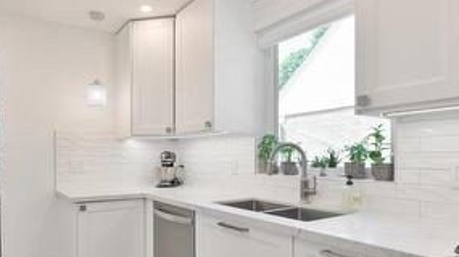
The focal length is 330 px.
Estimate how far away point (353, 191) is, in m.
1.738
